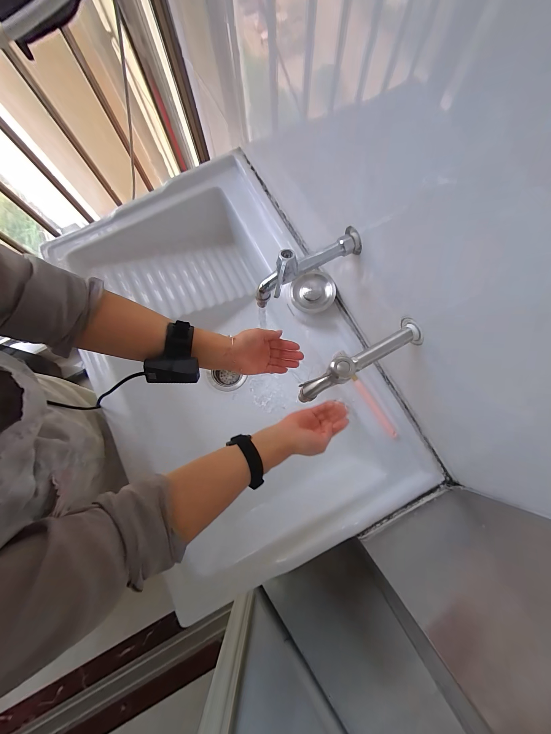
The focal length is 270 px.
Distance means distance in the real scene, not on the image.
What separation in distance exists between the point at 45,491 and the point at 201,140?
1.132m

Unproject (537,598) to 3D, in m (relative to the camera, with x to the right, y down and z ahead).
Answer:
(0.389, 0.344, 0.404)

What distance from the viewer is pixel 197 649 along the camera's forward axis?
3.753 feet

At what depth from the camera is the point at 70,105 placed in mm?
703

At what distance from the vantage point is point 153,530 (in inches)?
10.69

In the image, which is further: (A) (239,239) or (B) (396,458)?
(A) (239,239)

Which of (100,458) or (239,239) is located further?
(239,239)

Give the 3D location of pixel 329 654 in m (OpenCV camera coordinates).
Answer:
(0.110, 0.585, 0.553)

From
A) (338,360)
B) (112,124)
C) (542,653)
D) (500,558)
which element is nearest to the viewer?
(338,360)

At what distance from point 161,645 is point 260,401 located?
1.275 meters

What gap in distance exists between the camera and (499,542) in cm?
46.0

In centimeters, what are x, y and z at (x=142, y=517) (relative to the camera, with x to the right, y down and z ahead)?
(-13.4, 15.2, 27.4)

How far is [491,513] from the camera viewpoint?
1.589 feet

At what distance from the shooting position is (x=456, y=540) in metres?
0.478

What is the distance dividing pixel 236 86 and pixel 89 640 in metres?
2.101

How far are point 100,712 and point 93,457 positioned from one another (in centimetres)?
151.4

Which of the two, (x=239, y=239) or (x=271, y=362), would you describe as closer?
(x=271, y=362)

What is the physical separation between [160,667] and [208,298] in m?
1.538

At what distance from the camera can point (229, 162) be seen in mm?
612

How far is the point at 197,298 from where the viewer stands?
0.737 meters

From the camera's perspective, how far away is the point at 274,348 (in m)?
0.499

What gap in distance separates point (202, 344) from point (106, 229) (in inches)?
17.91

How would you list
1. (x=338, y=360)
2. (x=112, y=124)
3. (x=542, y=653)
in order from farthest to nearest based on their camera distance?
(x=112, y=124) → (x=542, y=653) → (x=338, y=360)
